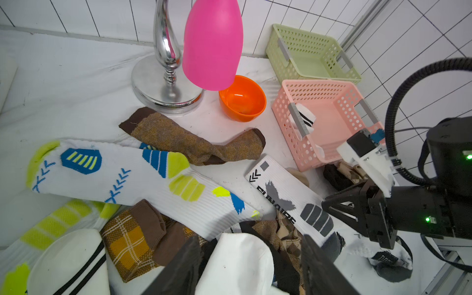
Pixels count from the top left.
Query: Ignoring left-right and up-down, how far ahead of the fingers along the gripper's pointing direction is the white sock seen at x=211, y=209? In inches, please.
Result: 5.5 in
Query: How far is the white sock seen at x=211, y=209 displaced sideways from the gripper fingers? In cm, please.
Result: 5.3 cm left
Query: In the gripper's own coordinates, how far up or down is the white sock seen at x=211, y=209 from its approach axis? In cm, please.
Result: 12.2 cm down
